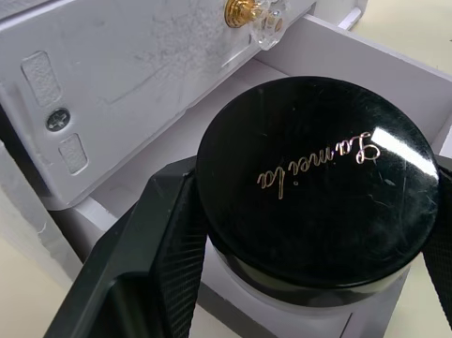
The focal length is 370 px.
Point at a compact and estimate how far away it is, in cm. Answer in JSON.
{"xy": [318, 174], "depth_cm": 7.3}
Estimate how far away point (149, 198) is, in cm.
7.1
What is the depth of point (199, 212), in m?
0.079
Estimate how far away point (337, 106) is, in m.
0.083
